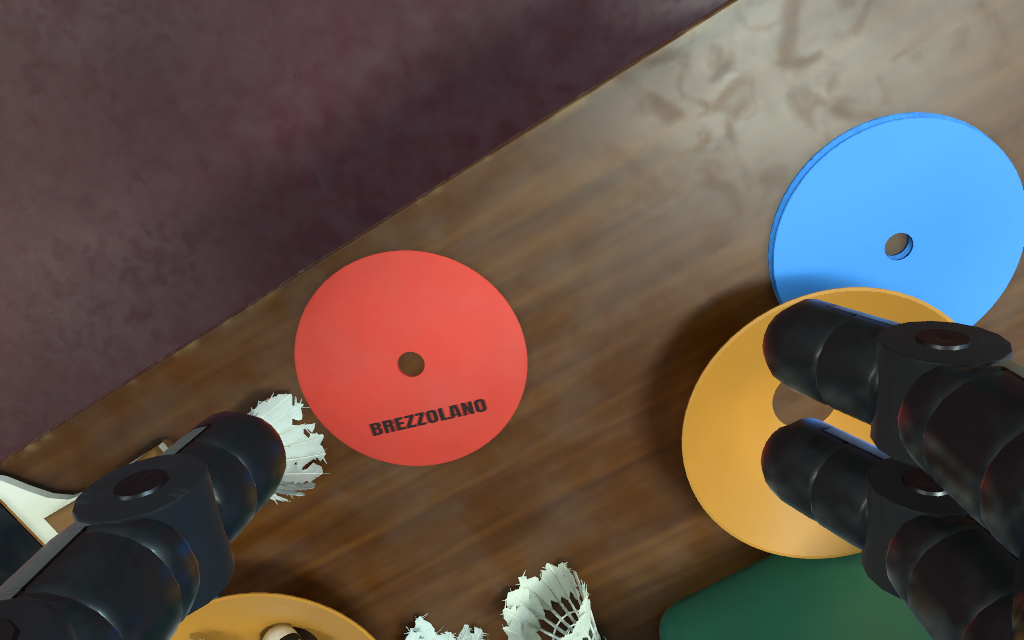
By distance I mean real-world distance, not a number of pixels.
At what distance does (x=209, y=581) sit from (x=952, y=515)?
0.108m

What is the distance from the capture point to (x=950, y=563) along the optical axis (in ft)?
0.297

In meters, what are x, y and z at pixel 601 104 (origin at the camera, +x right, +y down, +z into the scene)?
(0.051, -0.123, 0.399)

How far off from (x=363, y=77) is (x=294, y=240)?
0.945 feet

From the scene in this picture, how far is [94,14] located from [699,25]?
3.378ft

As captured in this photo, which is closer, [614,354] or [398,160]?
[614,354]

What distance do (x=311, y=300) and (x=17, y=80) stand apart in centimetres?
97.5

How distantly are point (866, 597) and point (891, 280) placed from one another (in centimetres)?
19.1

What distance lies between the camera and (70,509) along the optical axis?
467mm

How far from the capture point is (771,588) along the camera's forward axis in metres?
0.465

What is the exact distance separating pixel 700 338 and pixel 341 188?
32.44 inches

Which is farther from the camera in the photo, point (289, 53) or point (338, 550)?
point (289, 53)

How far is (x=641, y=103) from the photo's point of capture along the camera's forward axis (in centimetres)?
39.8

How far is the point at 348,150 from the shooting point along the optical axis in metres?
1.112

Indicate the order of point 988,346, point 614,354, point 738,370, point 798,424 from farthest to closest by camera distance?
point 614,354 → point 738,370 → point 798,424 → point 988,346

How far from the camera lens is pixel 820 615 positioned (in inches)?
16.69

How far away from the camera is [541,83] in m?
1.077

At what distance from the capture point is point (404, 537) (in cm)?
49.6

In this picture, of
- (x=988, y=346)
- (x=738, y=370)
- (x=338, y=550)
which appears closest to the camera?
(x=988, y=346)

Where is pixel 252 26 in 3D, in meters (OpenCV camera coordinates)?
(-0.390, -0.442, 1.053)

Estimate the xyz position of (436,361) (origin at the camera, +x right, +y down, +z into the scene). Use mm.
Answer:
(-48, 27, 449)

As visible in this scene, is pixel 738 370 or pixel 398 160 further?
pixel 398 160

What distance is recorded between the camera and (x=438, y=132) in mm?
1102
